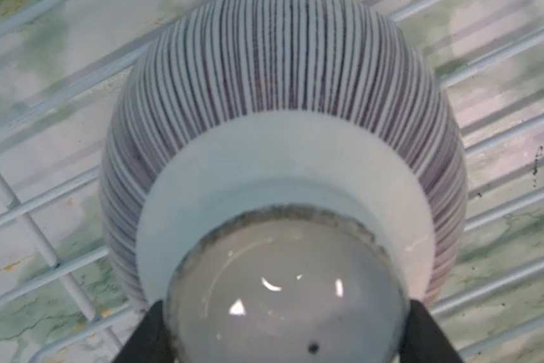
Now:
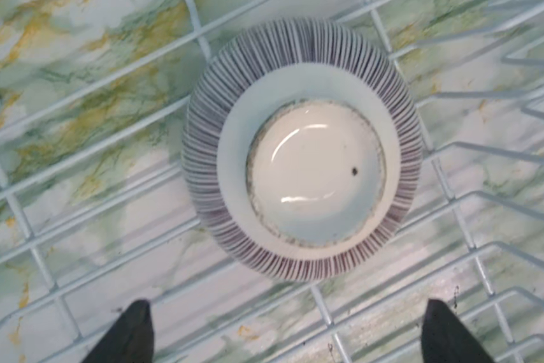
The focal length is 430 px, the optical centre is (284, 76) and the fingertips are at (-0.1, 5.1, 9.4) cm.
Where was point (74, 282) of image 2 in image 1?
[1, 133]
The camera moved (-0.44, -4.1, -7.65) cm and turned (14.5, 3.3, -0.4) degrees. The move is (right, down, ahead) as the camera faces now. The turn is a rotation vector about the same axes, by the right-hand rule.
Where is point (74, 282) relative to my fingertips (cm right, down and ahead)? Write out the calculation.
In image 1: (1, 133)
Lens distortion: small
Without the rotation = (1, 133) rotated by (-14.5, -3.3, 0.4) degrees = (-59, 253)
Shift in x = -59 - 74 = -133 px
Pixels from centre = -59 - 284 = -343 px
Depth = (focal length * move right - pixels from centre * move ahead) / shift = (430 * (-0.44) - (-343) * (-7.65)) / (-133) = (-189.2 - 2623.95) / (-133) = -2813.15 / (-133) = 21.2 cm
Right of the camera ~ -10.4 cm
Down from the camera ~ 9.5 cm
From the fingertips = (right, down, depth) - fingertips = (-10.4, 9.5, 21.2) - (-0.1, 5.1, 9.4) = (-10.3, 4.4, 11.8) cm
Would the fingertips close on that exact spot? no
